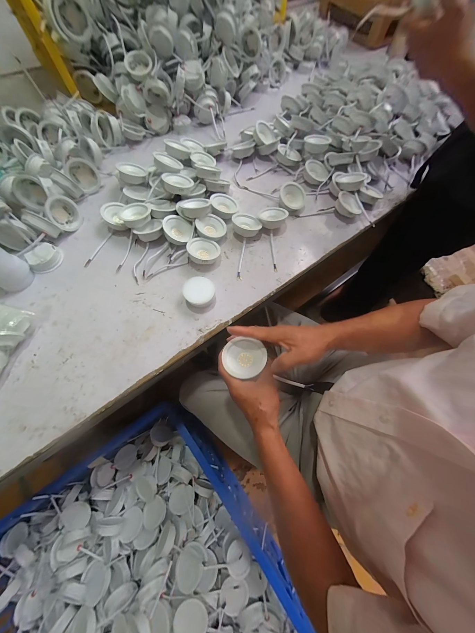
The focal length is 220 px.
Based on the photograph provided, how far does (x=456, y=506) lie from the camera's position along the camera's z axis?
165 millimetres

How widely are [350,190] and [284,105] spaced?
41.8 cm

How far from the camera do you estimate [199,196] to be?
52.9cm

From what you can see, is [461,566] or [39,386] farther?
[39,386]

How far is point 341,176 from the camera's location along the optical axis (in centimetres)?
56.8

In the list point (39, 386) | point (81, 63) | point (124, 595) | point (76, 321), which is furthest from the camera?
point (81, 63)

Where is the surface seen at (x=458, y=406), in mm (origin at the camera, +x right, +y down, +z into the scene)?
(200, 81, 195)

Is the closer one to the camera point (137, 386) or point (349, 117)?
point (137, 386)

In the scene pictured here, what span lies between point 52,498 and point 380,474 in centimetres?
81.5

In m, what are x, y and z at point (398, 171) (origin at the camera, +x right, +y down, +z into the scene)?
(0.475, -0.427, 0.635)

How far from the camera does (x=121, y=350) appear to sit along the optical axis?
407 mm

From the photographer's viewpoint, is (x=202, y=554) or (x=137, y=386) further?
(x=202, y=554)

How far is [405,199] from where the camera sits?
0.577 m

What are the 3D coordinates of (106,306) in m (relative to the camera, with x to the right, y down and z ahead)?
(-0.267, -0.019, 0.441)

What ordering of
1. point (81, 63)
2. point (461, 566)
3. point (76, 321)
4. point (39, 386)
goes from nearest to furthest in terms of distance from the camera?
point (461, 566), point (39, 386), point (76, 321), point (81, 63)

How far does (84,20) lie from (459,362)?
1.047 m

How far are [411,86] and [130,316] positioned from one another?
3.571 feet

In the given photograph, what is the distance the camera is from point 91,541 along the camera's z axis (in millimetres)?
597

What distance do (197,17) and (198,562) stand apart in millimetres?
1486

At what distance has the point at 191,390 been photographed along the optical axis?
0.552 m

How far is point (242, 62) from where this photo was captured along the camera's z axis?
686 millimetres

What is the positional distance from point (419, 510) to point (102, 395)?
0.438 metres

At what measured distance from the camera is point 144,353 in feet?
1.335
